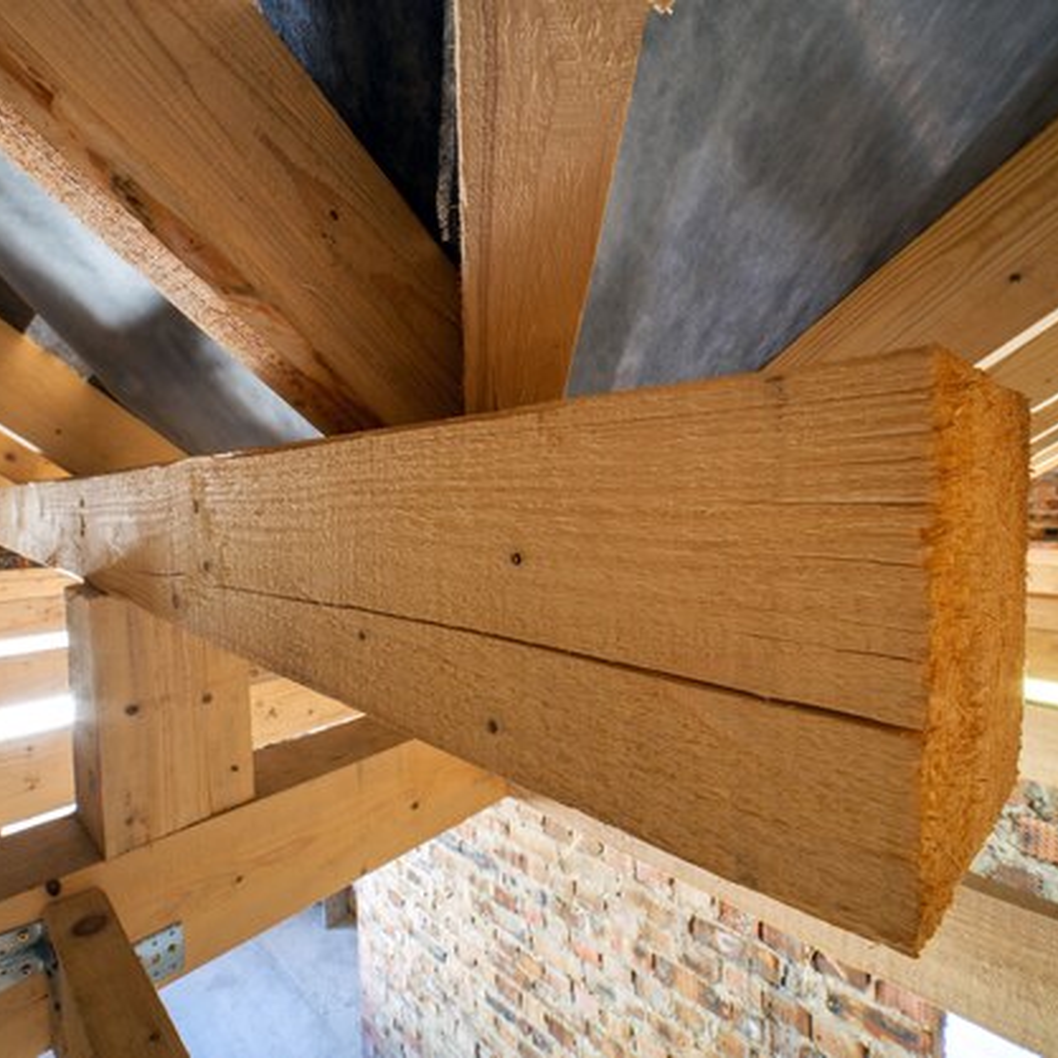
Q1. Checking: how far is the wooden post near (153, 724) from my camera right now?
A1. 859 mm

